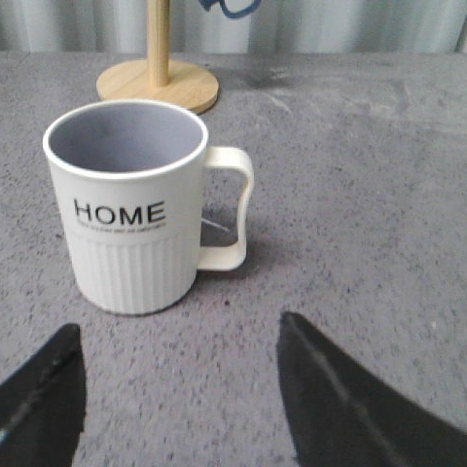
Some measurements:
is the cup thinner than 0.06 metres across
Nope.

